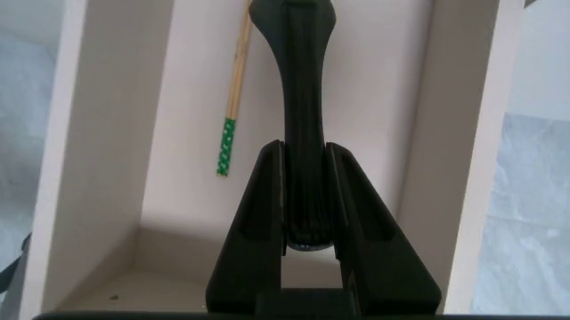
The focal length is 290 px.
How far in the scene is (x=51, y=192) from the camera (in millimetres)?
240

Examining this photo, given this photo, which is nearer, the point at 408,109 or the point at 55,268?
the point at 55,268

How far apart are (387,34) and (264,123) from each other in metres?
0.193

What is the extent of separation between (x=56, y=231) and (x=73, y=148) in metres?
0.073

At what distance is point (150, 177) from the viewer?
383 mm

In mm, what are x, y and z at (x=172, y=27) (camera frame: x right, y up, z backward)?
(-145, 173, -379)

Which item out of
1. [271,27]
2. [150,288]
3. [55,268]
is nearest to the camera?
[271,27]

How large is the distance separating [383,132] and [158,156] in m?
0.295

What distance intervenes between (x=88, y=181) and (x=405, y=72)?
0.379 m

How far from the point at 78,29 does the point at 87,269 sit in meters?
0.234

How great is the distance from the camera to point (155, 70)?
36.2 cm

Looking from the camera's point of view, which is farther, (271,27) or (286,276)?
(286,276)

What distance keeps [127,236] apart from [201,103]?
0.193m

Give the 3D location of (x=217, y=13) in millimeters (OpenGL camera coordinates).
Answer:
(-86, 190, -378)

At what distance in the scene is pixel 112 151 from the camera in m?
0.309

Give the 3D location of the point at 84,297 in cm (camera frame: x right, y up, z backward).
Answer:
(-20.8, -14.5, -30.1)

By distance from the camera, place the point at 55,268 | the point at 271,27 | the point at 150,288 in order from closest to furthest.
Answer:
the point at 271,27 < the point at 55,268 < the point at 150,288

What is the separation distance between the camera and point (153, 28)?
345mm

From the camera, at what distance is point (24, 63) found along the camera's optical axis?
856 mm

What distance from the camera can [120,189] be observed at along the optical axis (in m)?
0.335

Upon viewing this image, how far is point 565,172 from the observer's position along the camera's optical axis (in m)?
0.708

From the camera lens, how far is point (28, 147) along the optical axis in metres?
0.861

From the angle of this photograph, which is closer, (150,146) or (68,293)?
(68,293)
